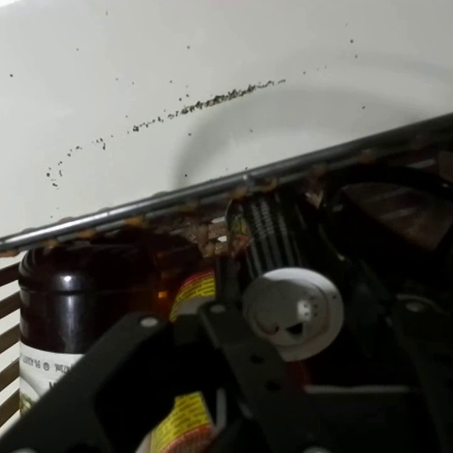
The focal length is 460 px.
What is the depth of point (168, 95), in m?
0.231
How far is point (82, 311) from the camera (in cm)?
20.0
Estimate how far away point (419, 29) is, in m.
0.219
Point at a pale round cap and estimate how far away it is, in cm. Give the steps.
Location: (294, 311)
Opposite edges: (262, 275), (330, 344)
Apparent size = √((330 − 262)² + (344 − 275)²) = 97 px
Real size ≈ 3.5 cm
Depth = focal length × real size / apparent size = 460 × 3.5 / 97 = 16.6 cm
